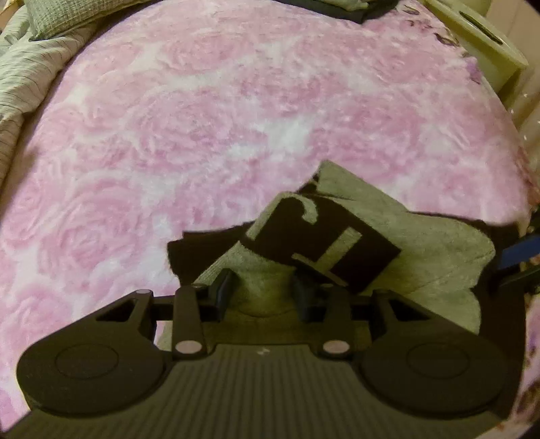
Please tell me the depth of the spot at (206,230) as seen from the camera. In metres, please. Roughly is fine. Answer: 0.19 m
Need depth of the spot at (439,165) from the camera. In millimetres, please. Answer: 206 mm
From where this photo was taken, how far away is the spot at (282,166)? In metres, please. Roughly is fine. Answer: 0.21 m
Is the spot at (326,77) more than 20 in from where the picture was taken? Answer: No
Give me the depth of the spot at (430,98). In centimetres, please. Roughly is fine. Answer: 25 cm
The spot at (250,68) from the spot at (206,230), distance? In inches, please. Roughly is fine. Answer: 8 in
